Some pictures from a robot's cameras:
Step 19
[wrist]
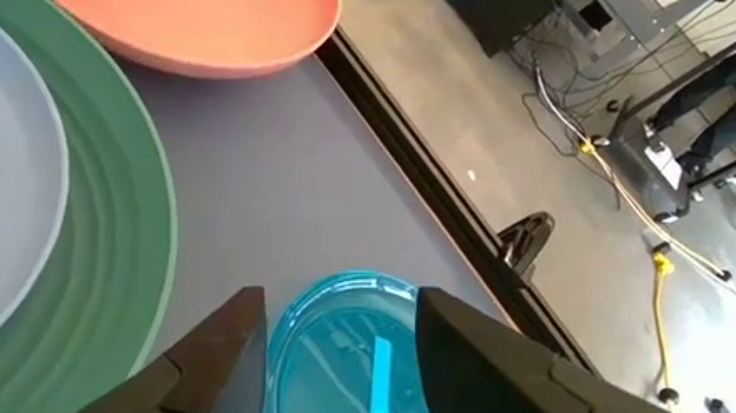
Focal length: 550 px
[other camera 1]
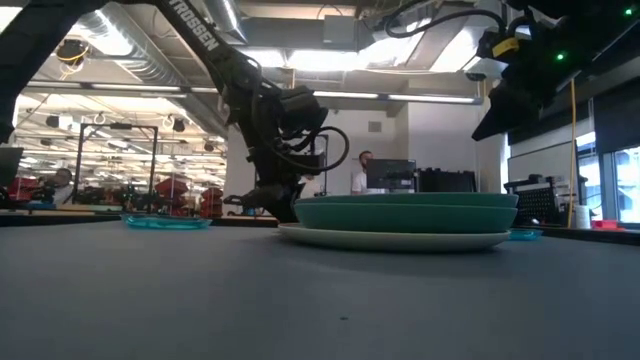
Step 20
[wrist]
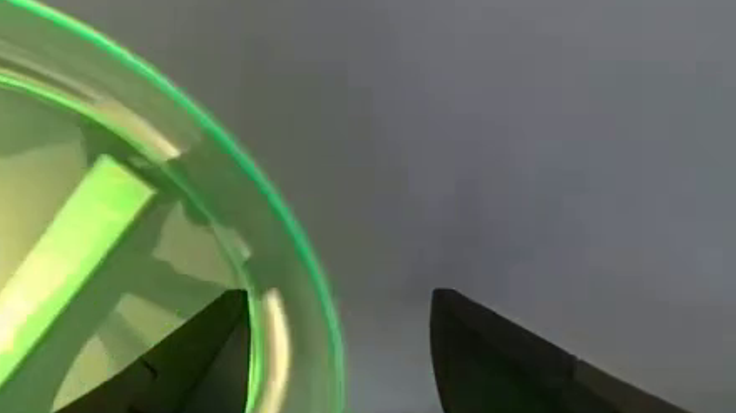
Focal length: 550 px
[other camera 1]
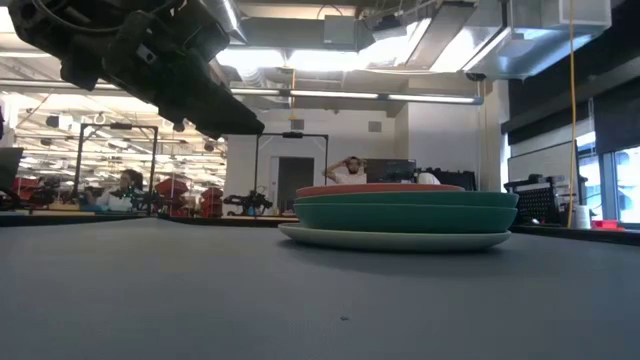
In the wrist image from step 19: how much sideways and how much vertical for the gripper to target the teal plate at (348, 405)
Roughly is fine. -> 2 centimetres right and 13 centimetres down
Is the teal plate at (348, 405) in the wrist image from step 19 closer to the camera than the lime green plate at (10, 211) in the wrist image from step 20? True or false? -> False
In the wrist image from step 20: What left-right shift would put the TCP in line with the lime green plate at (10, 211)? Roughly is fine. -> 7 centimetres left
